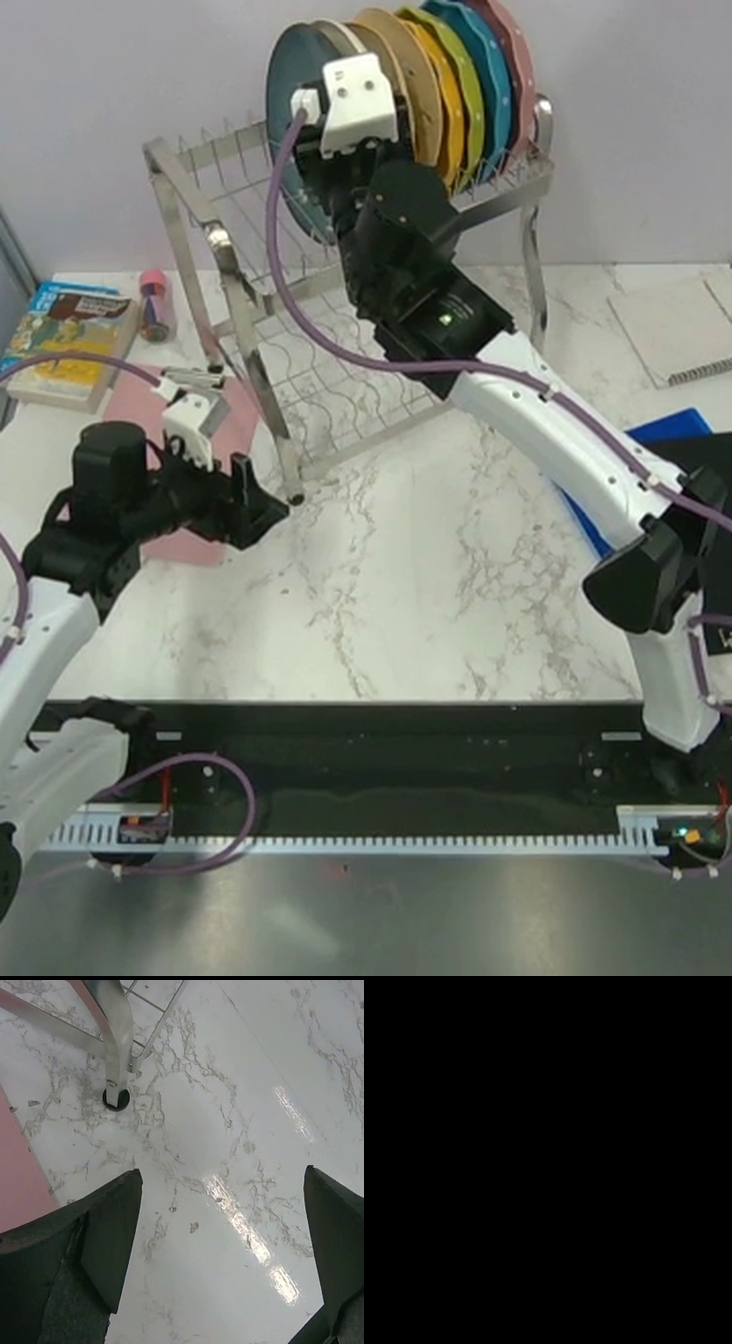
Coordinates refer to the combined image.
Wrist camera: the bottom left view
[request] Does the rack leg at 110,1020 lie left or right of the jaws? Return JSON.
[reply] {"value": "left"}
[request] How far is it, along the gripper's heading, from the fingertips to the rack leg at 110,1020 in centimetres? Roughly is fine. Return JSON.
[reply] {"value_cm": 7}
